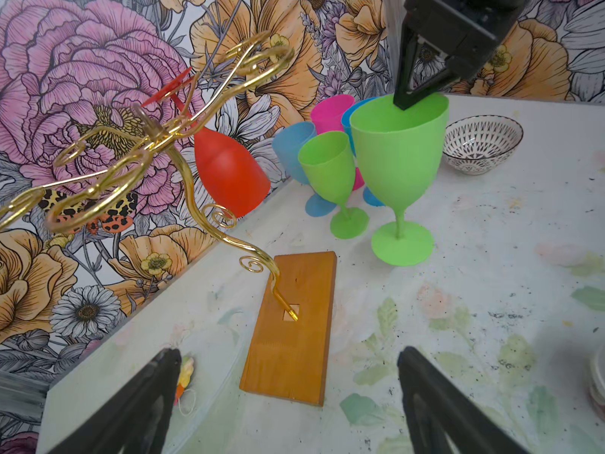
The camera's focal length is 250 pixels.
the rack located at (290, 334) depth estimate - 384 millimeters.
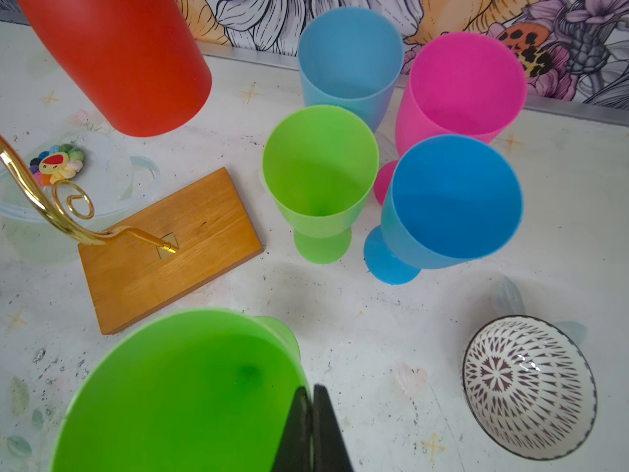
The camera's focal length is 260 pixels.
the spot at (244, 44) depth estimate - 453 millimeters.
